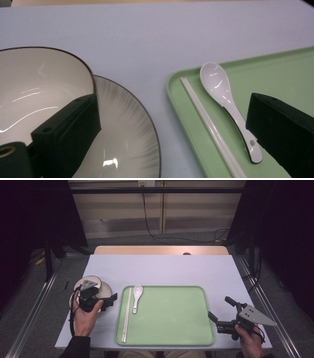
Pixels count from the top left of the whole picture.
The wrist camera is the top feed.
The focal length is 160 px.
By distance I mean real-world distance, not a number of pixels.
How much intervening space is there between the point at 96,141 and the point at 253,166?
0.168 meters

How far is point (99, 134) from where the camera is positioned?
0.549 ft

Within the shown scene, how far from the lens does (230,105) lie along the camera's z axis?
0.205 m

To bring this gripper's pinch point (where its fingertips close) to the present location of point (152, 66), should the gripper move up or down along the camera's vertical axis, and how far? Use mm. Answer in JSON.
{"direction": "up", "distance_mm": 42}

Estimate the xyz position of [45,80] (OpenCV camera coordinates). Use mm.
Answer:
(-110, -8, 157)

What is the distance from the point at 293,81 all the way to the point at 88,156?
32.6 centimetres

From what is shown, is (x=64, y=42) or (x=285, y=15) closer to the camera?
(x=64, y=42)

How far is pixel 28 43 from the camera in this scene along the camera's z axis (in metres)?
0.234

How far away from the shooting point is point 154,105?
0.203m

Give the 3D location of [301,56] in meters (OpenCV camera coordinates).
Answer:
(0.284, -0.064, 0.315)

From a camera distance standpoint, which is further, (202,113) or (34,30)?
(34,30)

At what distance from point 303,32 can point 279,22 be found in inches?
2.24

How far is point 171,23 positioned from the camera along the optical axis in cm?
32.2

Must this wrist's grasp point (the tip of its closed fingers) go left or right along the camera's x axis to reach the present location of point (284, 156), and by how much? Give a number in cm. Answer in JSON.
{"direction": "right", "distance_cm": 4.5}

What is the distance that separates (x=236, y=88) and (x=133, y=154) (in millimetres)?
174

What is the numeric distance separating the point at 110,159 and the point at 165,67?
0.490 feet

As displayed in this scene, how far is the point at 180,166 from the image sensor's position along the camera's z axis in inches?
6.46

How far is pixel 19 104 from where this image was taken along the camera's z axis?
6.34 inches

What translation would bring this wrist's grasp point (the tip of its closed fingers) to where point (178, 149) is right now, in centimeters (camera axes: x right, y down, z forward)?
(1.4, 5.8, 6.1)

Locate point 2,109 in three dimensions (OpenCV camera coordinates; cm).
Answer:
(-14.9, 2.0, 15.4)

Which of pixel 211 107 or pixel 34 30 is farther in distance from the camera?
pixel 34 30

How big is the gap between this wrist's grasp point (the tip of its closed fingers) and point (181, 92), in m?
0.107

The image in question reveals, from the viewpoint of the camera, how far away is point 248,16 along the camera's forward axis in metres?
0.397

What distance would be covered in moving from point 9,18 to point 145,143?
0.306 m

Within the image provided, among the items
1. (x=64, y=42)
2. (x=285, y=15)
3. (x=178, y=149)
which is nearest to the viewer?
(x=178, y=149)

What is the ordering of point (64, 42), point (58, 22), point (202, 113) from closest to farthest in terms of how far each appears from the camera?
1. point (202, 113)
2. point (64, 42)
3. point (58, 22)

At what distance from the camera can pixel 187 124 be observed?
7.47 inches
